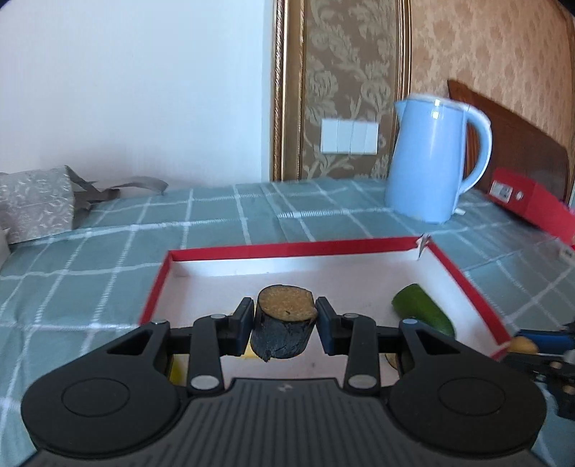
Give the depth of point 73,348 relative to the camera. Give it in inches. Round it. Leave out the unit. 7
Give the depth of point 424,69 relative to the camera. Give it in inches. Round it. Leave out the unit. 26
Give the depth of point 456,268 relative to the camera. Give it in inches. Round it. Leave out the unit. 10
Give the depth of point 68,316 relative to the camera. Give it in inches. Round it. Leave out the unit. 8
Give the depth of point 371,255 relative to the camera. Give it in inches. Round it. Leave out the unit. 12
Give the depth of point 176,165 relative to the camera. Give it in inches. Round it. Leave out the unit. 26
